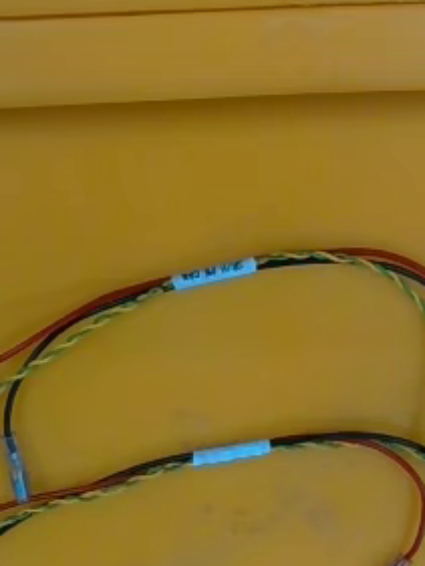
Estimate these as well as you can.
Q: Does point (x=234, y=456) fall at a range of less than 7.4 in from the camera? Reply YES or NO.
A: NO
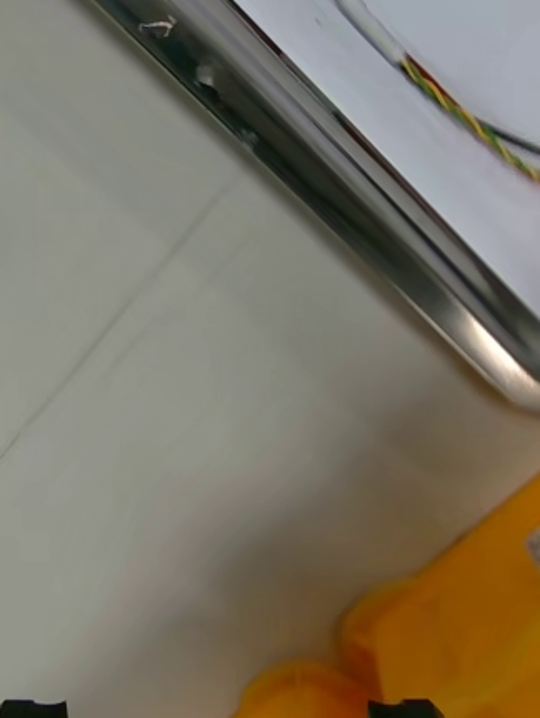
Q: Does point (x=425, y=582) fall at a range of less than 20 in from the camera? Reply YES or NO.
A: YES
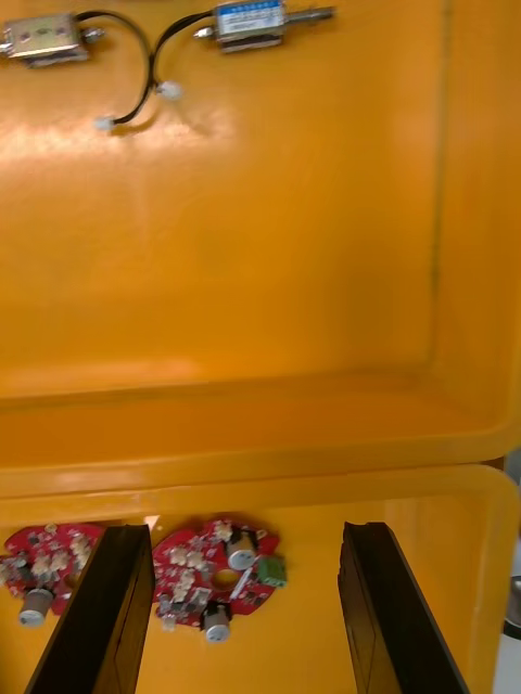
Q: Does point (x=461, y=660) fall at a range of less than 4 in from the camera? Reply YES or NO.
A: NO
